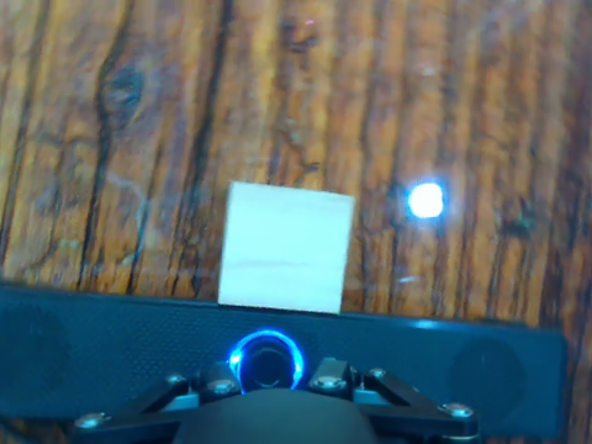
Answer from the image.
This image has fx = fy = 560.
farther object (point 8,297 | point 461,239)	Point 461,239.
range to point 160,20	31.3 cm.
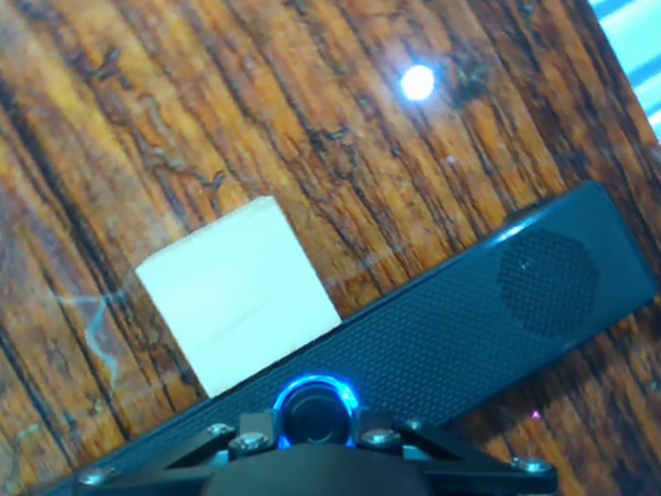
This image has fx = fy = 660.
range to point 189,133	30.9 cm.
